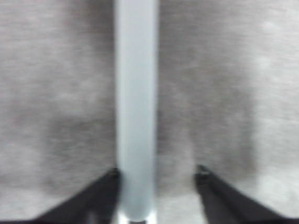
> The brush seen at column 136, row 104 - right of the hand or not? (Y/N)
N
